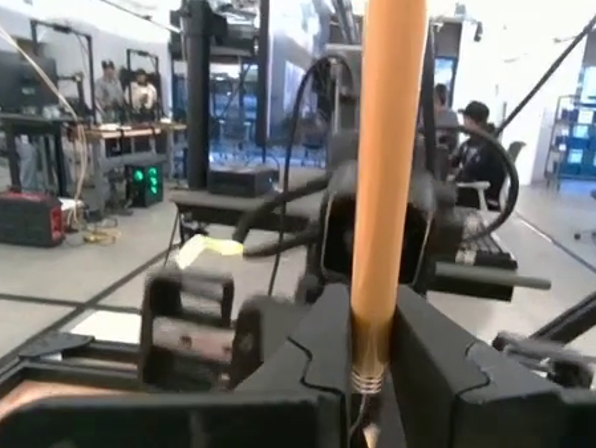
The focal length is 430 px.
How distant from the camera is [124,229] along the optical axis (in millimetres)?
4190

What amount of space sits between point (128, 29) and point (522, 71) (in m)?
4.59

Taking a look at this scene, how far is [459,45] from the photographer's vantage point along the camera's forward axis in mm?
4758

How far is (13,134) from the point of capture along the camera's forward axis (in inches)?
150.63

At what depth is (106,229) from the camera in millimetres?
4075

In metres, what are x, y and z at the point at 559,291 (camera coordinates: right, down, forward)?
(1.892, 0.489, 2.945)

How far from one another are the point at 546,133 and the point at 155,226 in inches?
175.23

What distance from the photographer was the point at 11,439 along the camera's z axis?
3.7 cm

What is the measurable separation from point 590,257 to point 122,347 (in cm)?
429.4

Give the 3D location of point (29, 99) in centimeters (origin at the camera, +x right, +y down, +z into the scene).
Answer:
(-232.2, -108.4, 392.2)

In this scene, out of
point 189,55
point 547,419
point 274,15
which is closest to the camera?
point 547,419

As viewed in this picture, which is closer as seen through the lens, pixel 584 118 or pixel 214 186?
pixel 214 186

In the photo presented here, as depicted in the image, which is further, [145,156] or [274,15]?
[145,156]

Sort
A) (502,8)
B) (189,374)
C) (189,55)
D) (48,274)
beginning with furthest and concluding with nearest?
(502,8) > (48,274) > (189,55) > (189,374)

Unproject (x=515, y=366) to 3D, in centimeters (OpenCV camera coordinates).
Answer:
(3.3, 2.2, 6.3)

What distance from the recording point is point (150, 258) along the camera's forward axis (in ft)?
11.34

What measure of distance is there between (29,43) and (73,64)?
0.41 m

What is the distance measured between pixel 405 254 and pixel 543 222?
5.04 meters

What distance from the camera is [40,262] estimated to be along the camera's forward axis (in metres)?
3.25

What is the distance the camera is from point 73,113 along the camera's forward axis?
416.9 centimetres

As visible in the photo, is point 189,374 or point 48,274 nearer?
point 189,374

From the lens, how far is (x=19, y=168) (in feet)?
13.08

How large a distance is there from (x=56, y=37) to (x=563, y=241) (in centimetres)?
562.9
